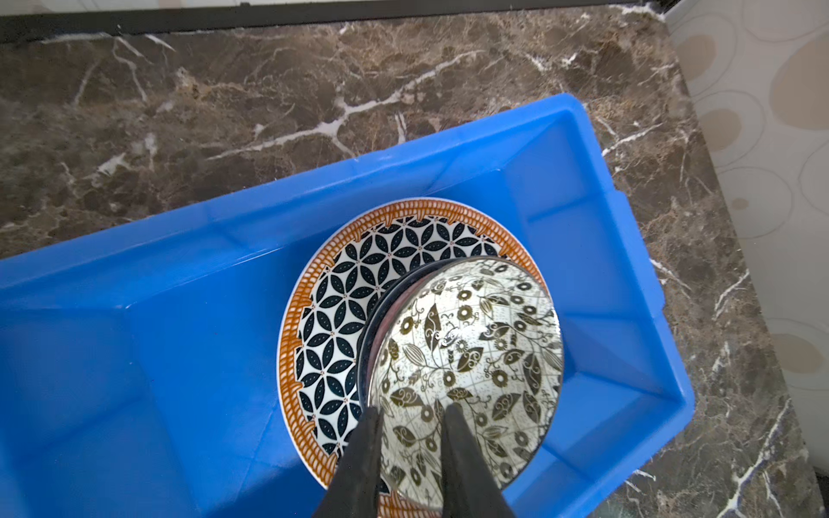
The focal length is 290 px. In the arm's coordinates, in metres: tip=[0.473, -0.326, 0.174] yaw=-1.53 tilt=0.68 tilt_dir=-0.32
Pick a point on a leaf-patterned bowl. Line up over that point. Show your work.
Leaf-patterned bowl: at (471, 350)
Spot straight below the gripper: (360, 361)
Offset right in the picture ≈ 0.065 m
Offset up in the picture ≈ 0.011 m
Picture right, in the arm's axes = (cos(yaw), sin(yaw)) = (cos(-1.53), sin(-1.53)) = (0.041, -0.999)
Picture up, in the arm's axes = (-sin(yaw), cos(yaw)) = (0.999, 0.041)
Move = offset right × picture right + offset up × picture up = 0.065 × (0.041, -0.999) + 0.011 × (0.999, 0.041) = (0.014, -0.064) m
Goal = tip + move = (0.473, -0.326) + (0.014, -0.064) = (0.487, -0.390) m
Length of the move = √(0.014² + (-0.064)²) = 0.066 m
Lined up already (within 0.02 m)? 0.066 ≥ 0.02, so no
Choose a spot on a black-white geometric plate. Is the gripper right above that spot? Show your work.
Black-white geometric plate: at (342, 314)
Spot straight below the gripper: (360, 361)
Offset right in the picture ≈ -0.015 m
Offset up in the picture ≈ 0.033 m
Picture right, in the arm's axes = (cos(yaw), sin(yaw)) = (cos(-1.53), sin(-1.53)) = (0.041, -0.999)
Picture up, in the arm's axes = (-sin(yaw), cos(yaw)) = (0.999, 0.041)
Move = offset right × picture right + offset up × picture up = -0.015 × (0.041, -0.999) + 0.033 × (0.999, 0.041) = (0.032, 0.016) m
Goal = tip + move = (0.473, -0.326) + (0.032, 0.016) = (0.505, -0.310) m
Length of the move = √(0.032² + 0.016²) = 0.036 m
Lined up (within 0.02 m)? 0.036 ≥ 0.02, so no
